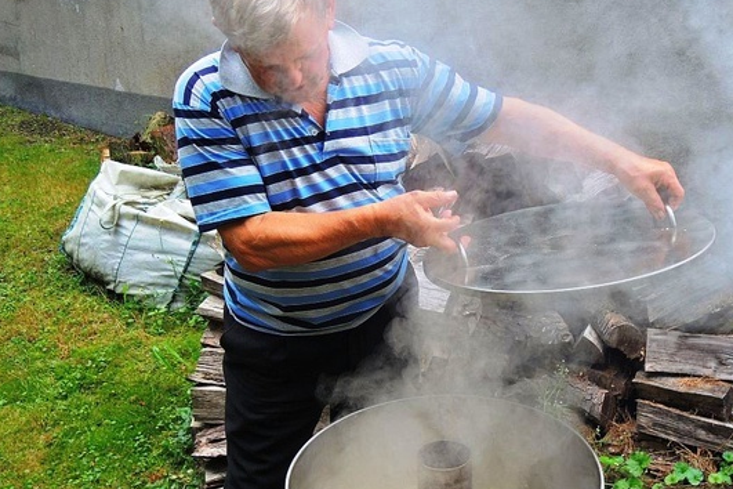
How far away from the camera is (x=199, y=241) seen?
457cm

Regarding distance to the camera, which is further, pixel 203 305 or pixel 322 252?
pixel 203 305

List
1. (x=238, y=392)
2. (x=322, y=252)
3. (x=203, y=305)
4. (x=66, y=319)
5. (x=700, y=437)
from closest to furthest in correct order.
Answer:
(x=322, y=252)
(x=238, y=392)
(x=700, y=437)
(x=203, y=305)
(x=66, y=319)

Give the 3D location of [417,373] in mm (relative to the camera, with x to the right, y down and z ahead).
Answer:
(152, 384, 2250)

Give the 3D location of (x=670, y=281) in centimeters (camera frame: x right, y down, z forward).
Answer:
(128, 15, 316)

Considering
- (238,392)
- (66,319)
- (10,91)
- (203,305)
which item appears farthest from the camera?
(10,91)

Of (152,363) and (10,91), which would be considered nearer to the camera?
(152,363)

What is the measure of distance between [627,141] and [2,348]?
3626mm

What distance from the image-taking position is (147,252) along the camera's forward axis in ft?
15.2

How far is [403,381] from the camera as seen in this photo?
2227 mm

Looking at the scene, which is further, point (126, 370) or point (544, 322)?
point (126, 370)

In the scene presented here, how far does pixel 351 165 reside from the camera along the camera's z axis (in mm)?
1831

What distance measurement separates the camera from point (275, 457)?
2.08 metres

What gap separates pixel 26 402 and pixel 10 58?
7.58m

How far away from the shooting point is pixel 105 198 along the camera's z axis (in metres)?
4.75

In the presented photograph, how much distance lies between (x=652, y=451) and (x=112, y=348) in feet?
9.29

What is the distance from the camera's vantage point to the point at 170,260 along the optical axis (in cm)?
460

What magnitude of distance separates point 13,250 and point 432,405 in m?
4.77

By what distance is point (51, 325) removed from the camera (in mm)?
4559

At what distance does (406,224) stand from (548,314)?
1739 millimetres

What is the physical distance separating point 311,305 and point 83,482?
1.90m

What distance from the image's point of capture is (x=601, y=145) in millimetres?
1942

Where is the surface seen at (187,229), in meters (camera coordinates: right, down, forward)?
(-1.06, -0.09, 4.55)
